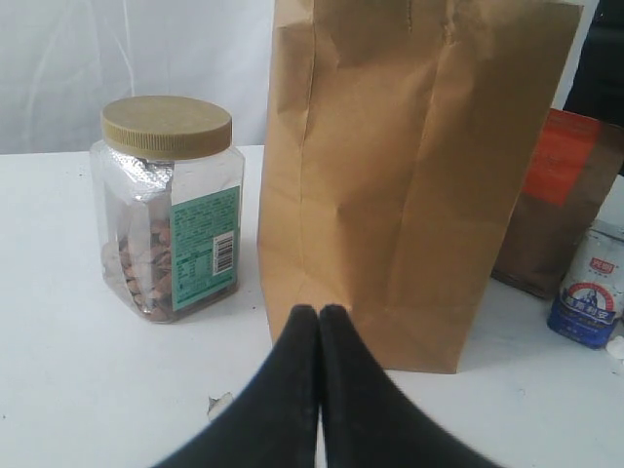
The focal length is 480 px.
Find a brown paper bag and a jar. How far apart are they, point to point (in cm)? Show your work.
Brown paper bag: at (408, 106), depth ≈ 27.0 cm
Jar: at (168, 168), depth ≈ 33.6 cm
Gap in the image plane ≈ 15.7 cm
Depth gap = 33.6 − 27.0 = 6.6 cm
Straight-line distance = √(gap in the image plane² + depth gap²) = √(15.7² + 6.6²) = 17.0 cm
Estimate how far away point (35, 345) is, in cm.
35.7
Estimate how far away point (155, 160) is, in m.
0.332
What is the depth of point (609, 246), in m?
0.393
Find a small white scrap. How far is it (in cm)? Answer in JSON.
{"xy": [616, 345], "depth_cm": 42.3}
